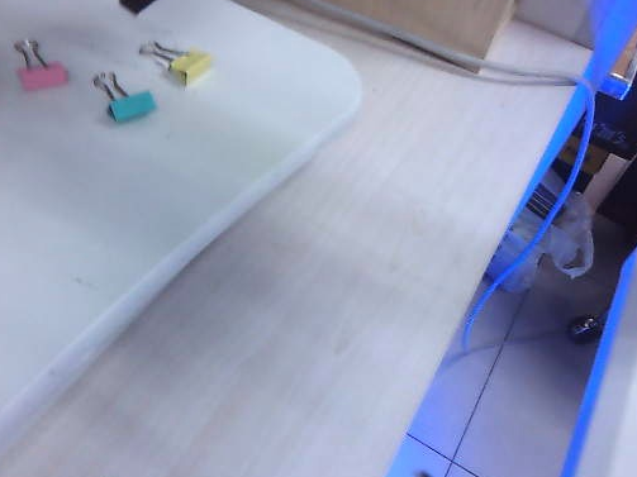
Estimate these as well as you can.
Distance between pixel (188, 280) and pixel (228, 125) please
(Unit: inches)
4
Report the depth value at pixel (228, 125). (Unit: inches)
14
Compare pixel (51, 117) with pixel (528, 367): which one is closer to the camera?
pixel (51, 117)
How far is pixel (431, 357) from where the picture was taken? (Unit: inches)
14
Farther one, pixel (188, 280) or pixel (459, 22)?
pixel (459, 22)
